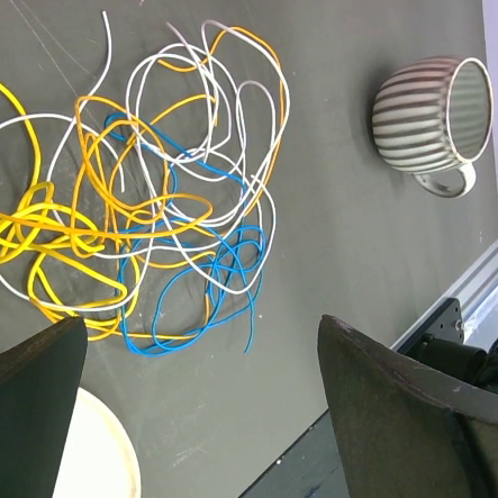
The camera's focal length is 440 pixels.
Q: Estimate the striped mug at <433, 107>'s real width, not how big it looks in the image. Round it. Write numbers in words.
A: Eleven centimetres
